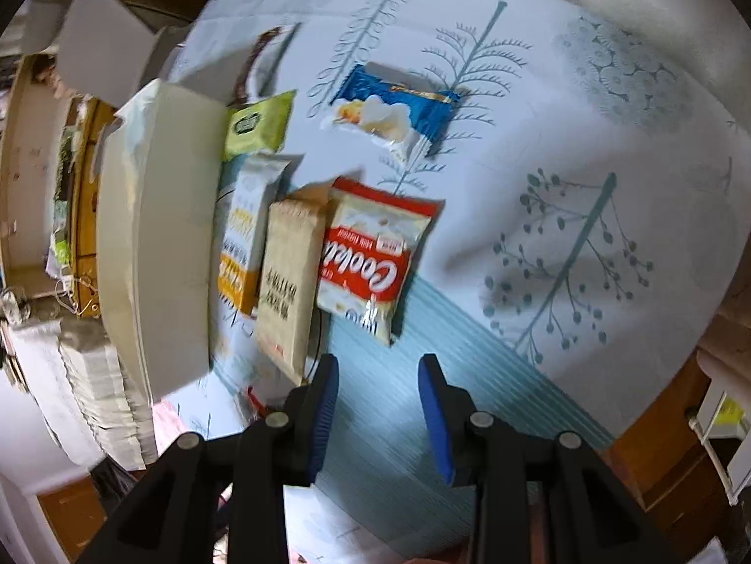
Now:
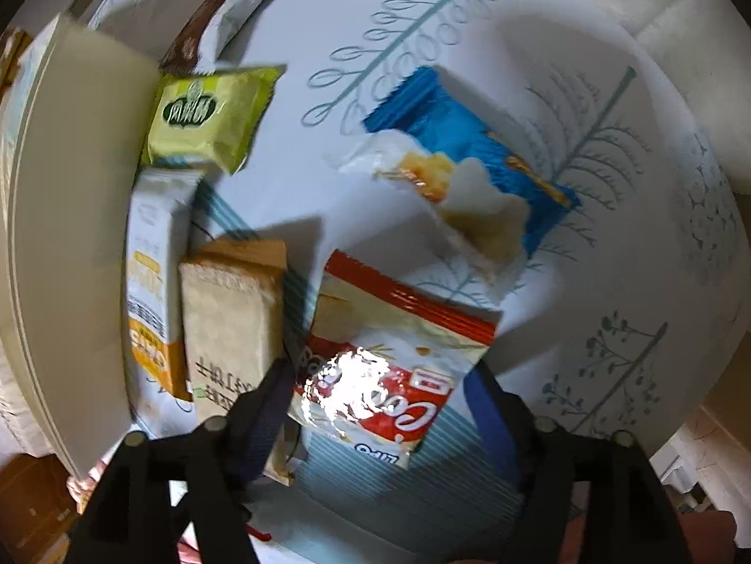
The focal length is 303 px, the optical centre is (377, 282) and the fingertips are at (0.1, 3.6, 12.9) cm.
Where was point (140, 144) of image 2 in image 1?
[221, 149]
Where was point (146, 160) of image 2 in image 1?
[226, 157]
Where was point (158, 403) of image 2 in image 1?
[229, 338]
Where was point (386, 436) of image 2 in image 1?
[364, 297]
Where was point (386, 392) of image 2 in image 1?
[362, 259]
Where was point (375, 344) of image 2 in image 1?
[355, 222]
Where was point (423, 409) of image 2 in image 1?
[386, 269]
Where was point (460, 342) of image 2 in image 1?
[410, 217]
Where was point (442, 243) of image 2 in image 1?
[387, 155]
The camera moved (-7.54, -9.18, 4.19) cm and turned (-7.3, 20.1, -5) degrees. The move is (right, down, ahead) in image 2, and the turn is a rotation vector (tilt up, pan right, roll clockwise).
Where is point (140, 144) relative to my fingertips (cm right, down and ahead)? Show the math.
In image 1: (221, 149)
Lens distortion: too large to triangulate
Estimated depth: about 11.7 cm
Right of the camera: about -13.4 cm
Down from the camera: about -7.8 cm
From the fingertips = (right, down, depth) - fingertips = (-13.4, -7.8, 11.7) - (0.1, 3.6, 12.9) = (-13.5, -11.4, -1.2) cm
Is that point where the fingertips would close? no
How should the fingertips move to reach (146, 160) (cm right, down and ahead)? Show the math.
In image 1: (226, 157)
Lens distortion: too large to triangulate
Estimated depth: about 12.6 cm
Right of the camera: about -13.4 cm
Down from the camera: about -7.1 cm
From the fingertips = (right, down, depth) - fingertips = (-13.4, -7.1, 12.6) - (0.1, 3.6, 12.9) = (-13.5, -10.7, -0.3) cm
Is that point where the fingertips would close? no
